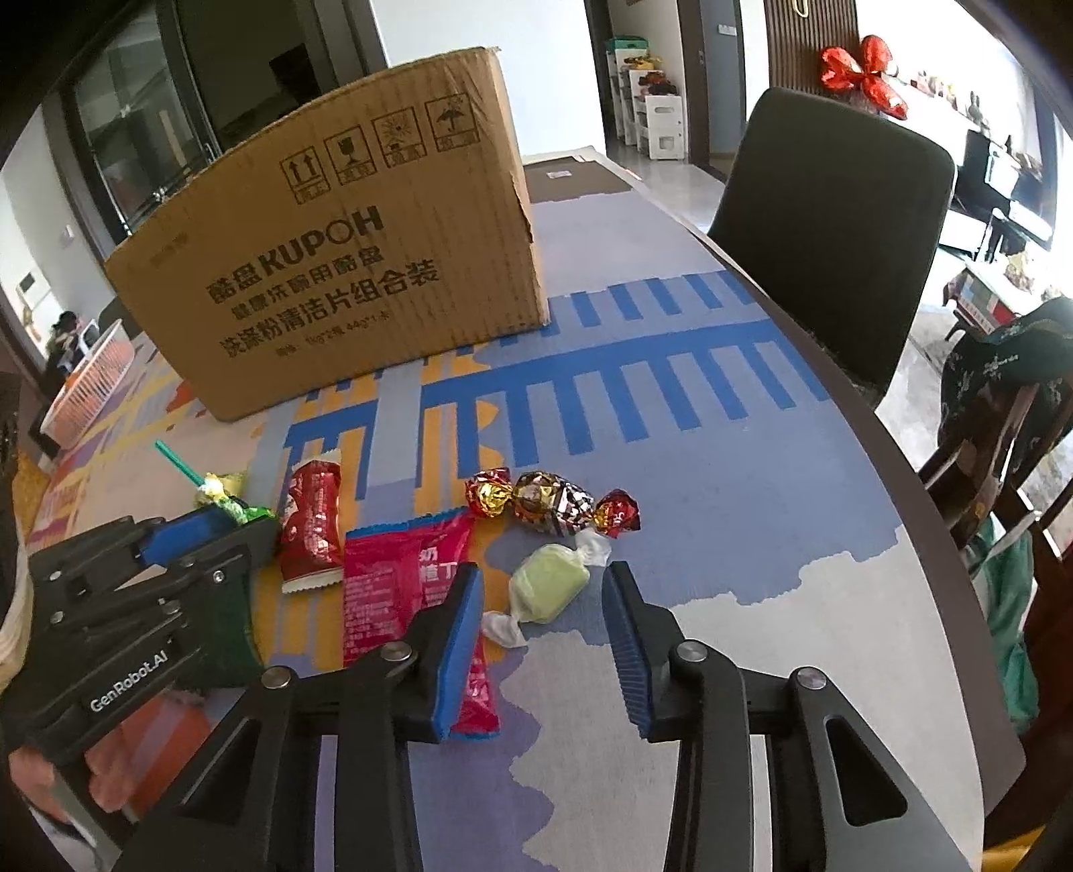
The pale green candy at [553, 573] stays where it is. Does the cardboard box at [363, 234] need to move up or down in the image to get there? -> Down
The pale green candy at [553, 573] is the destination. Which way should the cardboard box at [363, 234] be pushed: left or right? -> Right
Considering the gripper fingers open to 0.9 cm, is the pale green candy at [553, 573] too wide to fit between them? -> Yes
